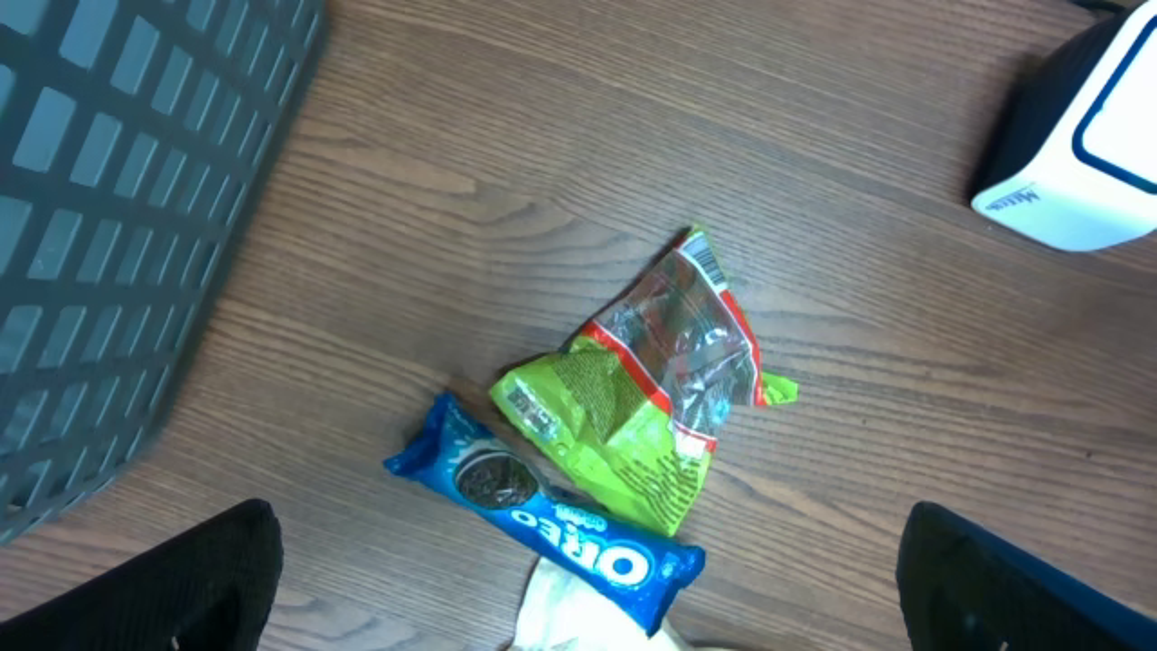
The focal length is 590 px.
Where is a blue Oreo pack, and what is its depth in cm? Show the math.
Location: (637, 566)
Edges: (421, 432), (675, 592)
Span in the image = sqrt((675 - 421)^2 + (592 - 432)^2) = 300 px
Physical span: about 17.9 cm
Depth = focal length * physical span / span in the image = 590 * 17.9 / 300 = 35.2 cm
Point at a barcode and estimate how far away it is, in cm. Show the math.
Location: (696, 250)
Edges: (688, 239), (726, 280)
Span in the image = sqrt((726 - 688)^2 + (280 - 239)^2) = 56 px
Physical span: about 3.4 cm
Depth = focal length * physical span / span in the image = 590 * 3.4 / 56 = 35.8 cm
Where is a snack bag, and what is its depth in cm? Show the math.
Location: (620, 400)
Edges: (566, 472), (749, 328)
Span in the image = sqrt((749 - 566)^2 + (472 - 328)^2) = 233 px
Physical span: about 13.9 cm
Depth = focal length * physical span / span in the image = 590 * 13.9 / 233 = 35.2 cm
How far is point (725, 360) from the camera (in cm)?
34.6
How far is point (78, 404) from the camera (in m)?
0.25
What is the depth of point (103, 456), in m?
0.29
